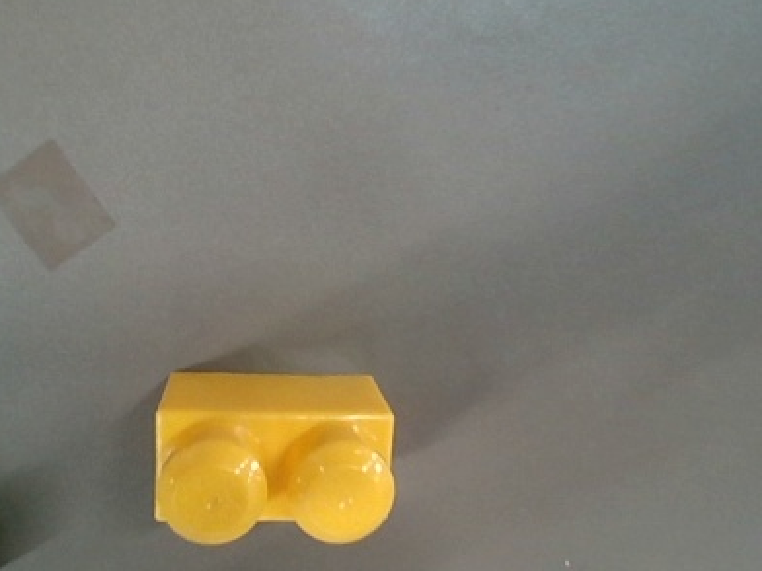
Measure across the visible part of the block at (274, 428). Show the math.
Actual span: about 4.2 cm
Opposite edges: (274, 375), (274, 521)
Apparent span = 521 - 375 = 146 px
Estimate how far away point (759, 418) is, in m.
0.253
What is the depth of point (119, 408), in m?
0.226
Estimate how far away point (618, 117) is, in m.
0.229
